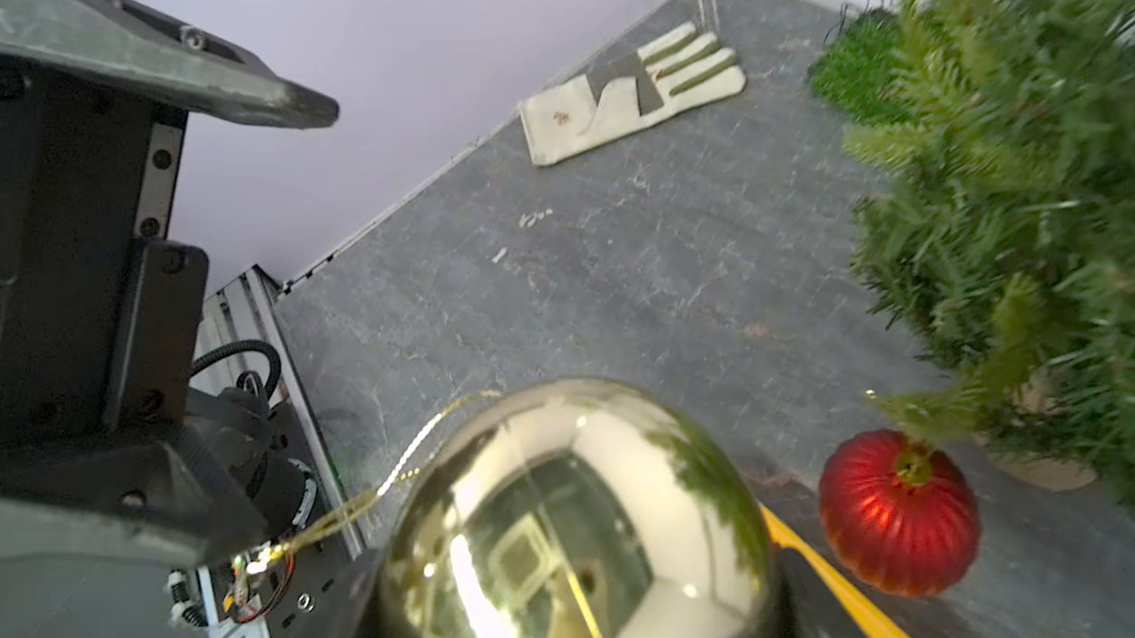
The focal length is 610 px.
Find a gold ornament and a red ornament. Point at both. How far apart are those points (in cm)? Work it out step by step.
Gold ornament: pixel (580, 592), depth ≈ 7.1 cm
Red ornament: pixel (895, 494), depth ≈ 24.2 cm
Gap in the image plane ≈ 13.9 cm
Depth gap = 24.2 − 7.1 = 17.1 cm
Total distance = √(gap in the image plane² + depth gap²) = √(13.9² + 17.1²) = 22.0 cm
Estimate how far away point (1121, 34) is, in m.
0.196
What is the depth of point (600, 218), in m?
0.633
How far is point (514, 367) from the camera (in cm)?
55.2
